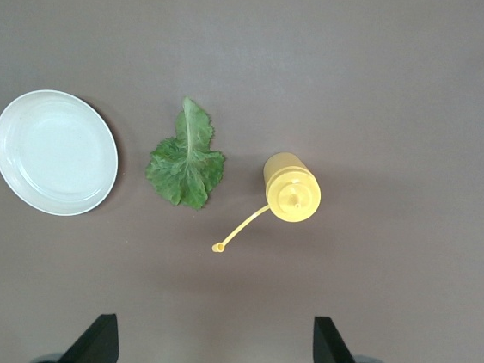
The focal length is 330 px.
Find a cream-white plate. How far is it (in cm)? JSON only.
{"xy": [55, 152], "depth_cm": 54.2}
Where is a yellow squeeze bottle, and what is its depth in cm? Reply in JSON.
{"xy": [291, 187], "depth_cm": 37.2}
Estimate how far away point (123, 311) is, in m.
0.62
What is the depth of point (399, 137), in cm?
51.9
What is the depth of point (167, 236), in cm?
57.8
